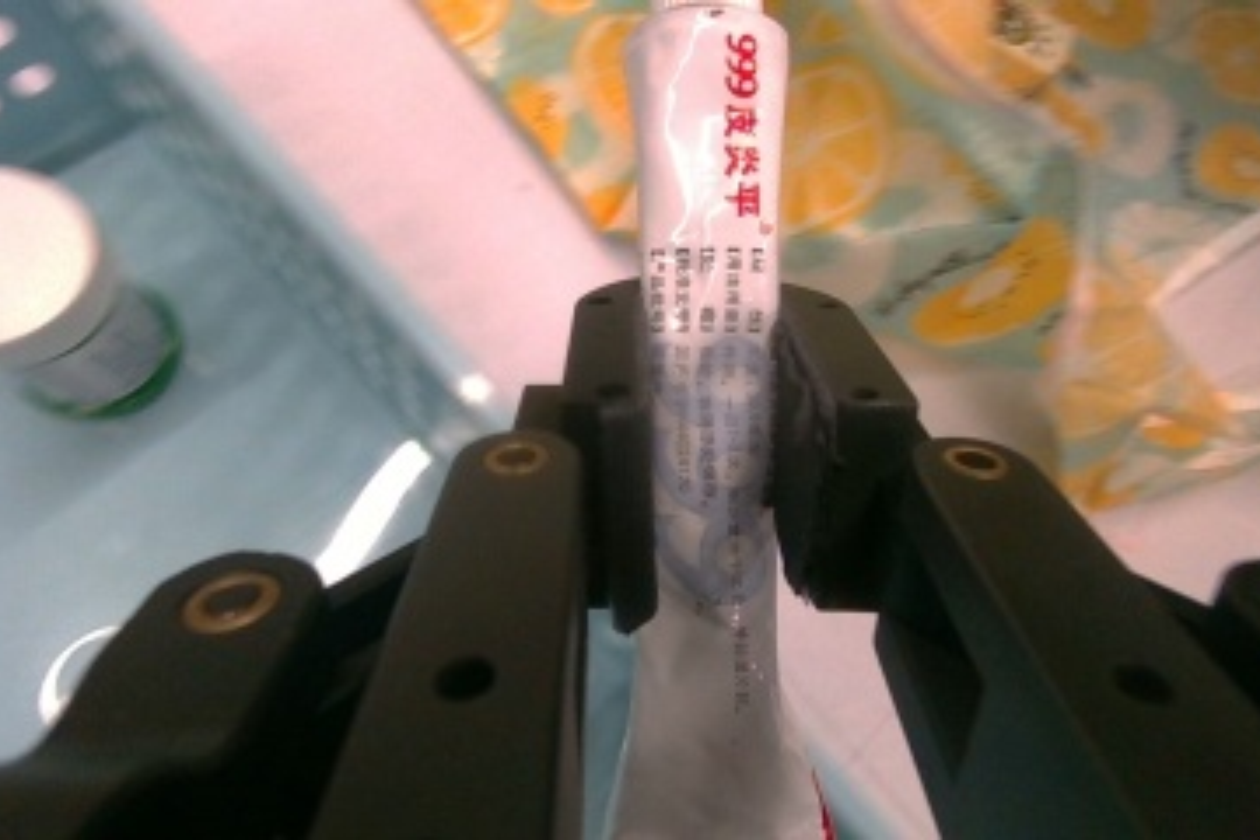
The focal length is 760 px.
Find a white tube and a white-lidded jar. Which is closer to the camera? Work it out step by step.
White tube: at (712, 775), depth: about 8.7 cm
White-lidded jar: at (29, 306), depth: about 15.2 cm
Comparison: 8.7 < 15.2
Closer: white tube
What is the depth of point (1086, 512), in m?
0.253
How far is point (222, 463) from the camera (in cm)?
20.2
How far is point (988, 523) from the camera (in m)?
0.068
